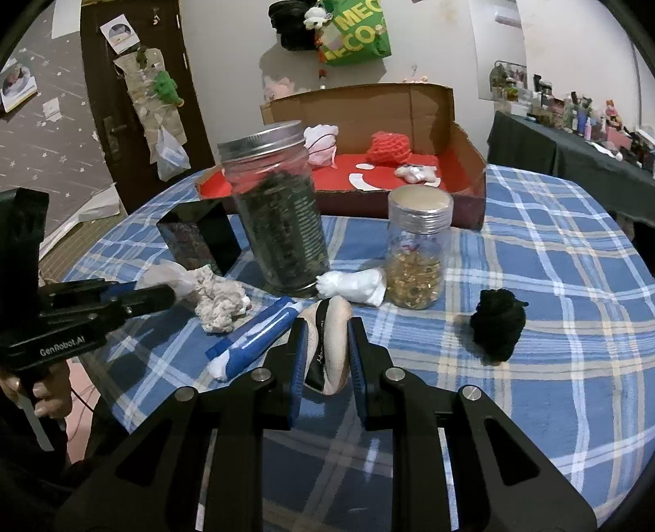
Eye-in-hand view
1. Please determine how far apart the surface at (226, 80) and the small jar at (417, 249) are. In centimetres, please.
174.0
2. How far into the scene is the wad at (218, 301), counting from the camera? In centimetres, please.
18.1
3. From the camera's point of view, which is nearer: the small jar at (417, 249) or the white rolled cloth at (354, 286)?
small jar
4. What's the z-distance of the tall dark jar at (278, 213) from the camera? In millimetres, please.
153
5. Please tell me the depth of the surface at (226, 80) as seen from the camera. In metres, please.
1.233
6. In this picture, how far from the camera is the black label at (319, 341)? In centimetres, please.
11.6
